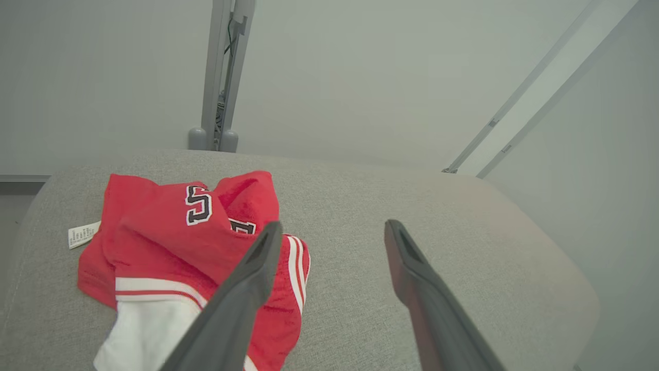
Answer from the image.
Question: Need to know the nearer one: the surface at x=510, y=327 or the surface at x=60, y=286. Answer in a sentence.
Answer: The surface at x=60, y=286 is in front.

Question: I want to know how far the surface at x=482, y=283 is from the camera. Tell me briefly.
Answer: Looks like 35.8 cm.

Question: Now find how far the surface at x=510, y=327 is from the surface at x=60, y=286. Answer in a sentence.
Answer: The distance is about 49.0 cm.

